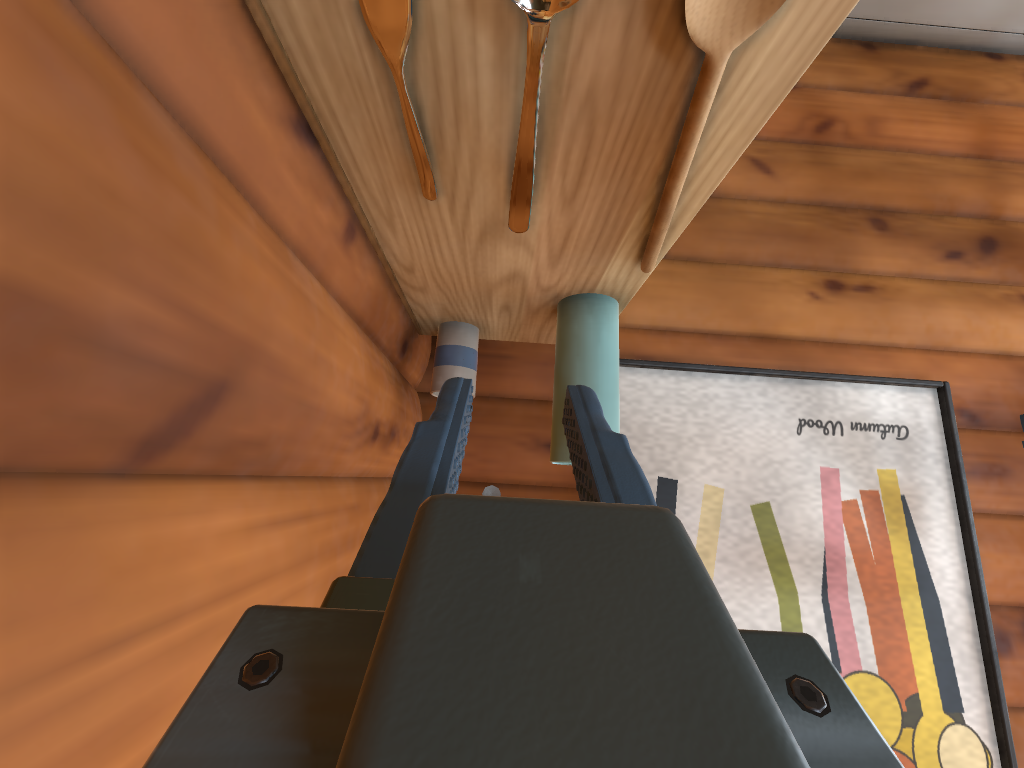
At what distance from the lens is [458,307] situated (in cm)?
54.0

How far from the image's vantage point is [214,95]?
19.9 cm

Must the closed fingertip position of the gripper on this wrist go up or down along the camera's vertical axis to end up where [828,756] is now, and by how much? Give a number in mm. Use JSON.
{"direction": "down", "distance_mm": 35}

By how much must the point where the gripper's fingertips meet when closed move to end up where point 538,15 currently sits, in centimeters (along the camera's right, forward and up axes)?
(0.9, 1.1, 16.4)

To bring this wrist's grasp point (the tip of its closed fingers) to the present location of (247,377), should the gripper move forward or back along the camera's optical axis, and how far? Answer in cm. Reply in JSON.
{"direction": "forward", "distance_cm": 5.7}

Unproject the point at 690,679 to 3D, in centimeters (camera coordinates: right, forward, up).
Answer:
(1.3, 3.1, -2.2)

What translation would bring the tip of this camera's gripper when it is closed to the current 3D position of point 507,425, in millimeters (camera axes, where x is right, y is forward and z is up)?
(-11, 591, -69)

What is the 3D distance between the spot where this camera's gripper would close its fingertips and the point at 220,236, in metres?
0.163

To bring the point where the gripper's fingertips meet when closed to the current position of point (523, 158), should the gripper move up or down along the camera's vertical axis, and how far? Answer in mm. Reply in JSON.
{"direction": "up", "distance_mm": 151}

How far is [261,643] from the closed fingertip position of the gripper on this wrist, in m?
0.123

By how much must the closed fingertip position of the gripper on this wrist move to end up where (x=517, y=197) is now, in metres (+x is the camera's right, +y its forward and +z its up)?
(0.002, 0.148, 0.148)

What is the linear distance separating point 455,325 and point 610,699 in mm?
574

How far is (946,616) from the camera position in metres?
0.702

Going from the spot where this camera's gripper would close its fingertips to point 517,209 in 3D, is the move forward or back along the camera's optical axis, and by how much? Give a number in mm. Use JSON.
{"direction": "forward", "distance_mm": 165}

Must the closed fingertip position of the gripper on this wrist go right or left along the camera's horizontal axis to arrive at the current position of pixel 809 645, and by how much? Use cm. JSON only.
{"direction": "right", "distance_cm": 3.9}

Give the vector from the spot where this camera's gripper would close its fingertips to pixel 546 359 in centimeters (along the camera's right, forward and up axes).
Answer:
(6.2, 62.0, 5.3)

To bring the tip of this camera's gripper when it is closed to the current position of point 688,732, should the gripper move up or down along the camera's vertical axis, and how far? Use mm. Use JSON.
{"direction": "down", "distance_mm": 17}

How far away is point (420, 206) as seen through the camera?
341 mm

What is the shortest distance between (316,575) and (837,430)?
2.855 ft

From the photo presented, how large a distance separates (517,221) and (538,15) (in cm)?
17.2
